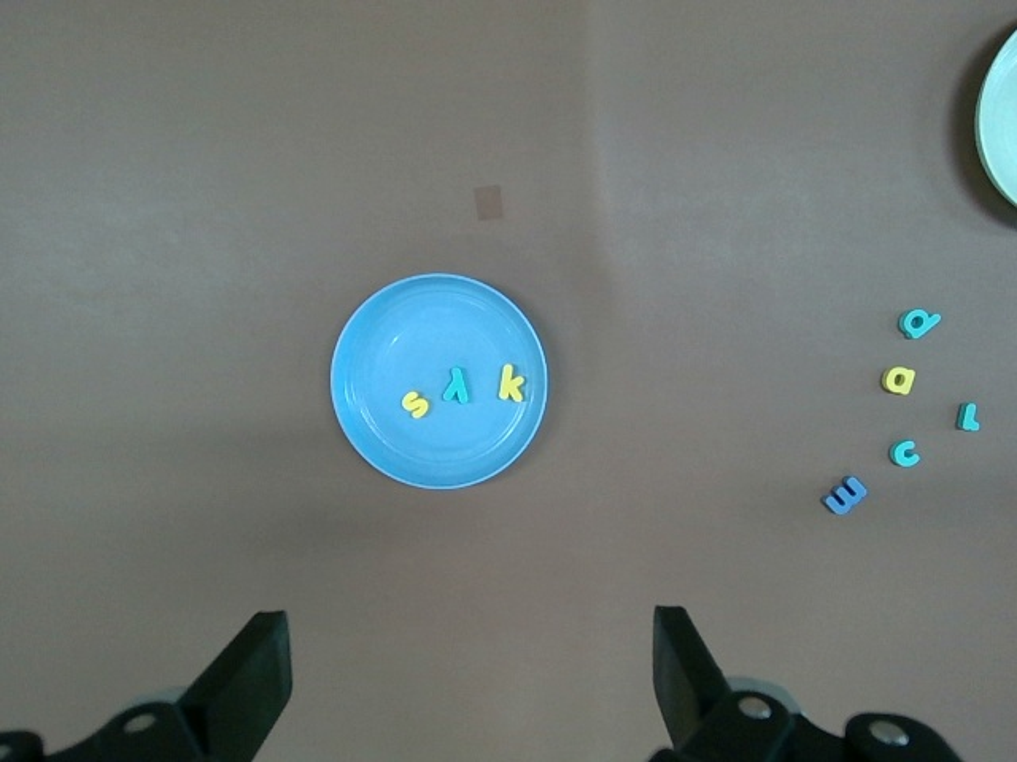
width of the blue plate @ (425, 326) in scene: 19.8 centimeters.
